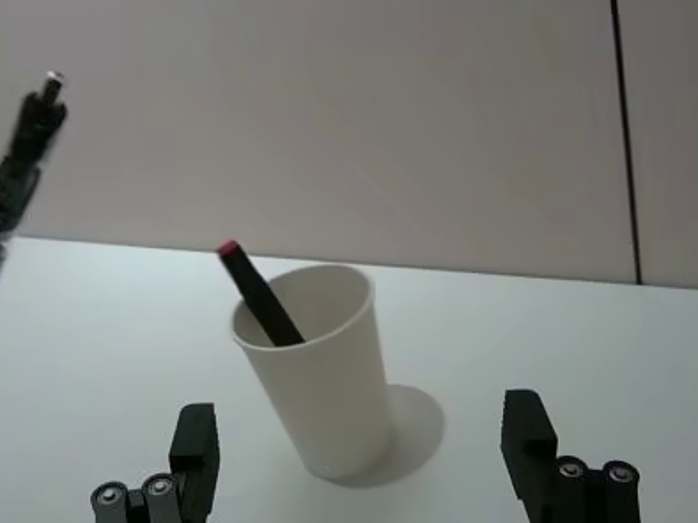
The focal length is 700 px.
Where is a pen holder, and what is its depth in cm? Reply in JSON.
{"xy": [316, 382], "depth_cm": 39.0}
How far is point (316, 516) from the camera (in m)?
0.422
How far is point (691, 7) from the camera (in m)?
0.424
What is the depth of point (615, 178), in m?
0.504
